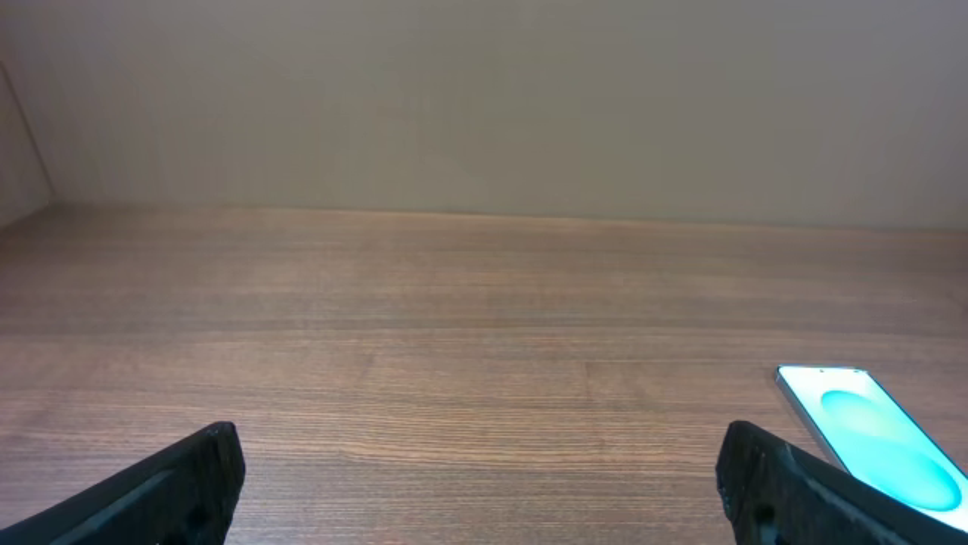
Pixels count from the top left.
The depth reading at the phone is 31.6 cm.
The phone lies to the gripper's right.
